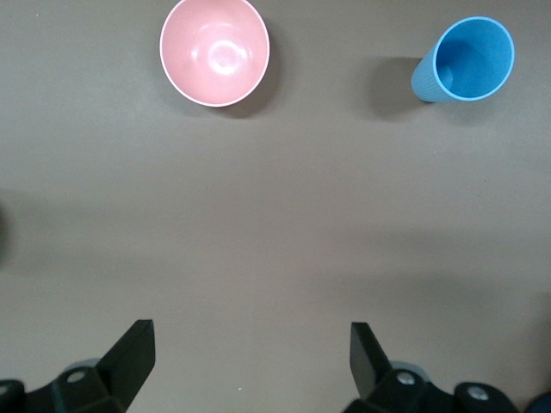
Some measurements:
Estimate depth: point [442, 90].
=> 35.8 cm.
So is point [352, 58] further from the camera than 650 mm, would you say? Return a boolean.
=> False
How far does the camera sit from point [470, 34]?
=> 37.1 cm.
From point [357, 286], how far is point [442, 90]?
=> 29.0 cm.
